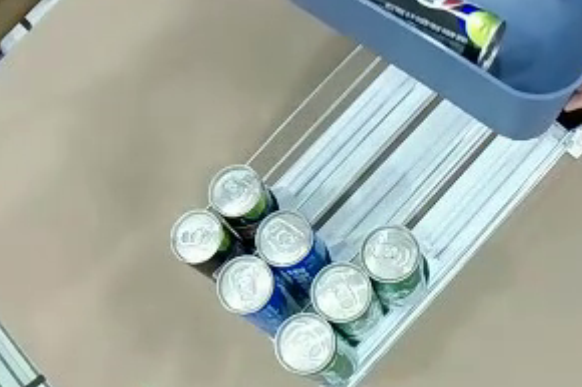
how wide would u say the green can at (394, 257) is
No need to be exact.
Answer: Roughly 47 millimeters.
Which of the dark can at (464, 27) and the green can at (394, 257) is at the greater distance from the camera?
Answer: The green can.
